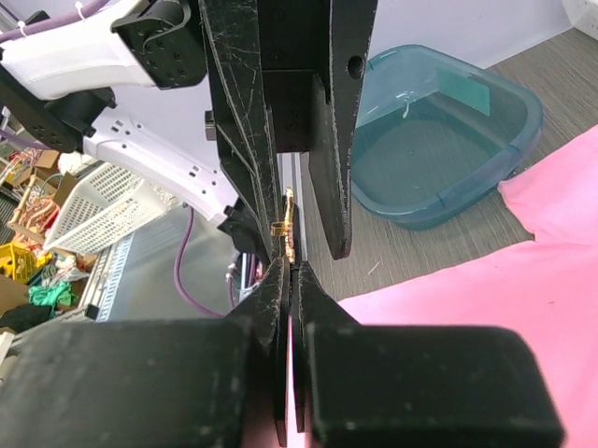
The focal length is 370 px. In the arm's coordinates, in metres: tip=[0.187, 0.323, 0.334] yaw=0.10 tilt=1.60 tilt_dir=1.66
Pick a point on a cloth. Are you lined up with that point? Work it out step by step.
Cloth: pixel (534, 288)
Going straight down, the gripper lands at: (441, 430)
Error right in the image ≈ 0.130 m
Error up in the image ≈ 0.124 m
Image right, in the arm's axes = (cos(yaw), sin(yaw)) = (cos(0.10), sin(0.10)) = (0.995, 0.100)
Image up, in the arm's axes = (-sin(yaw), cos(yaw)) = (-0.100, 0.995)
Move = error right · image right + error up · image up = 0.130 · (0.995, 0.100) + 0.124 · (-0.100, 0.995) = (0.117, 0.136) m
Goal = tip + move = (0.187, 0.323) + (0.117, 0.136) = (0.304, 0.459) m
Length of the move = √(0.117² + 0.136²) = 0.179 m
Lined up (within 0.02 m)? 0.179 ≥ 0.02, so no
